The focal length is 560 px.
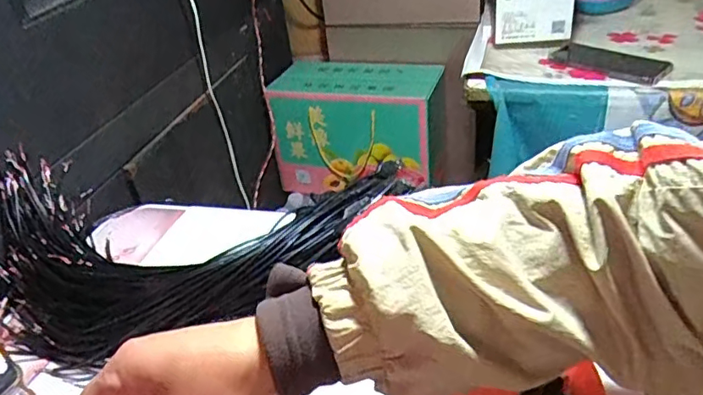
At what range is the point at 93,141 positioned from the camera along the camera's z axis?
0.67 metres

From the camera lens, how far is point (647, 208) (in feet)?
0.92

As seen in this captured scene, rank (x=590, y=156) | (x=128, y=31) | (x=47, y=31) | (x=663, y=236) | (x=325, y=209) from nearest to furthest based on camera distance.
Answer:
(x=663, y=236), (x=590, y=156), (x=325, y=209), (x=47, y=31), (x=128, y=31)

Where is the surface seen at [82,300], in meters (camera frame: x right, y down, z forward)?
(-0.248, 0.095, 0.515)

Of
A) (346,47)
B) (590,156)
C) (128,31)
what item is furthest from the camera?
(346,47)

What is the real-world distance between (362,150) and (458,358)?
78.2 centimetres

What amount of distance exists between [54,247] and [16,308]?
0.07 meters

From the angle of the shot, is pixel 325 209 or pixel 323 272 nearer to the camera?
pixel 323 272

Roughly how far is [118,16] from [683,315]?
2.223ft

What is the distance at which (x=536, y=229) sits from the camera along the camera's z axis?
12.04 inches

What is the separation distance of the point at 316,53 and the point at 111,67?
1.905 feet

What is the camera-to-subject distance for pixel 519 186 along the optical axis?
0.32 meters

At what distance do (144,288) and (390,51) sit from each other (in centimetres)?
74.1

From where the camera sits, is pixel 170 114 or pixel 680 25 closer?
pixel 170 114

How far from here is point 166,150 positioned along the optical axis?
0.79 metres

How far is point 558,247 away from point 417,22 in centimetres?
80.7

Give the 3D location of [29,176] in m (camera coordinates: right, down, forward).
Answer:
(-0.336, -0.022, 0.582)

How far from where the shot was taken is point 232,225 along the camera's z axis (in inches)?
25.85

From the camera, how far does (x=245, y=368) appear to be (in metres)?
0.28

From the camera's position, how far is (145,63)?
74.9cm

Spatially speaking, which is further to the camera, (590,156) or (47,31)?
(47,31)

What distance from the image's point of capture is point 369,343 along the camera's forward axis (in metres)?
0.29

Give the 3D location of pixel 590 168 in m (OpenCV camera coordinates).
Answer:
(0.129, -0.016, 0.302)
